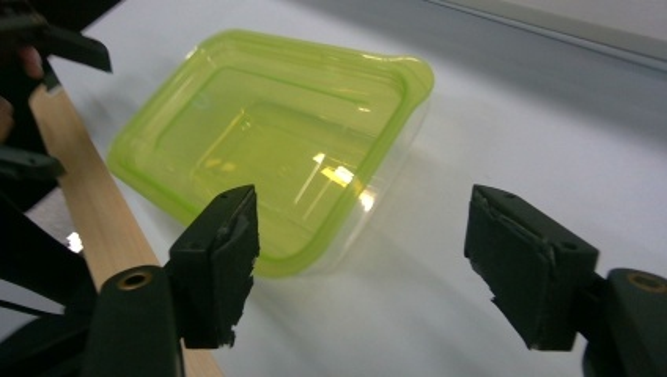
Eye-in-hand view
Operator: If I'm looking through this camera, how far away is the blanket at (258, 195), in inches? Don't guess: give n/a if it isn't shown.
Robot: n/a
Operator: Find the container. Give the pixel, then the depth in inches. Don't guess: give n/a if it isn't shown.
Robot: (276, 142), 8.8 inches
